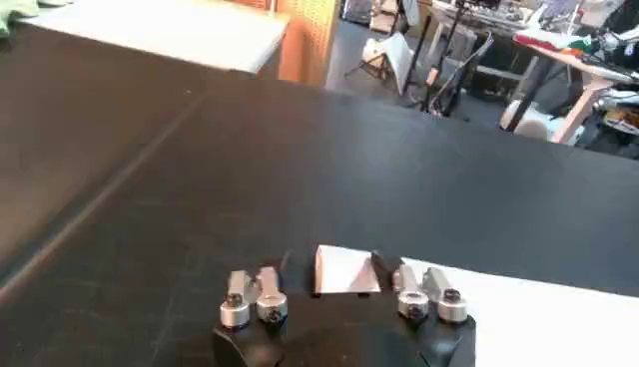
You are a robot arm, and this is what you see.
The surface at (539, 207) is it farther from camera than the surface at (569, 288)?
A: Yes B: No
A
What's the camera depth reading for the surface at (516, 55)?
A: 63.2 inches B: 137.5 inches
B
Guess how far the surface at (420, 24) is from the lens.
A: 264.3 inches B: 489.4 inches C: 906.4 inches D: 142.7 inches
D
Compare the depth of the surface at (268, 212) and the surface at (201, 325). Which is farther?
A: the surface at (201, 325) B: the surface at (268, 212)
B
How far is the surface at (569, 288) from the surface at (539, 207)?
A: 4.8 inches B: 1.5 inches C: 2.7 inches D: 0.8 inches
A
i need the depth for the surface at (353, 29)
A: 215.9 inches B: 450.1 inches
A
